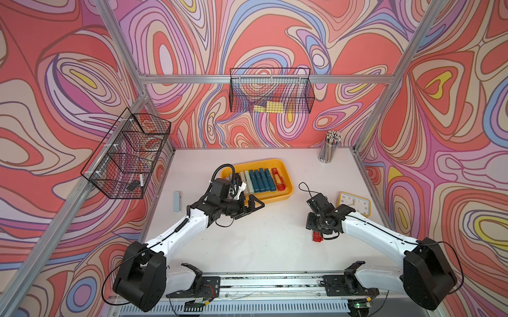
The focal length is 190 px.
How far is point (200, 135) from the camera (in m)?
1.20
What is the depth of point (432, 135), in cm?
73.1
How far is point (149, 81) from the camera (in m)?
0.91
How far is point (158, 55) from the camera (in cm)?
84.6
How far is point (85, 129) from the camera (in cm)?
64.2
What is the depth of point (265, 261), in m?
0.81
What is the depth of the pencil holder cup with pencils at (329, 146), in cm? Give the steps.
Endpoints: (323, 162), (335, 130)
Physical span ≈ 19.9 cm
Span in pixels = √((335 − 323)² + (162 − 130)²) = 34 px
Depth = focal length × physical span / span in pixels = 190 × 19.9 / 34 = 111.2 cm
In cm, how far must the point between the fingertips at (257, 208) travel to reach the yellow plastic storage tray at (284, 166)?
34.3
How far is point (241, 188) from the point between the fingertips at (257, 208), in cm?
10.9
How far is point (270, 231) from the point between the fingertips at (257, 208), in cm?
16.6
